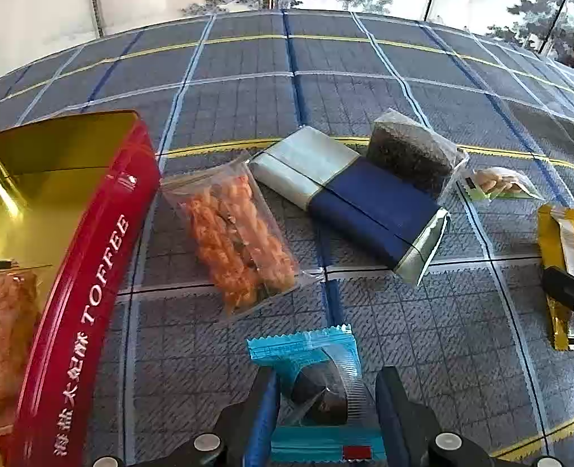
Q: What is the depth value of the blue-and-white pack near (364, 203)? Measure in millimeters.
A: 185 millimeters.
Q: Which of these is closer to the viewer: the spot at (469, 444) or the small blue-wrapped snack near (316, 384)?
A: The spot at (469, 444).
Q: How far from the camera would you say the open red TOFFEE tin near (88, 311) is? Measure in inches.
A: 5.5 inches.
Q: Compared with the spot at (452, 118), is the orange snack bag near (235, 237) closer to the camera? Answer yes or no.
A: Yes.
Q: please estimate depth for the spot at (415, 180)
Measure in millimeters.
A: 201 millimeters.
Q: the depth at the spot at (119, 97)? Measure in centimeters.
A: 29.5 centimeters.
